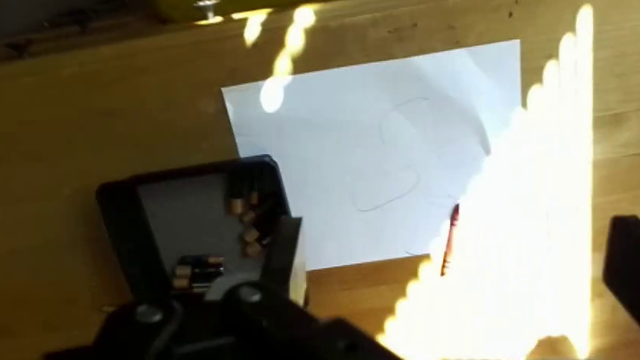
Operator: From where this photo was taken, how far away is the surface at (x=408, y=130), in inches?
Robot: 21.3 inches
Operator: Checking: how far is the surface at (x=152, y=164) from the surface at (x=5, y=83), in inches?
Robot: 5.9 inches
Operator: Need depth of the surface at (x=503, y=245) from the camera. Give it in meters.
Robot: 0.594 meters
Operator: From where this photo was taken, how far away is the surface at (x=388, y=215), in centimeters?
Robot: 58.5 centimeters
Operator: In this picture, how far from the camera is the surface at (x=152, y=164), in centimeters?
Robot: 57.1 centimeters
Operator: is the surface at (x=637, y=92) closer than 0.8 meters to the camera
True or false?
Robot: true
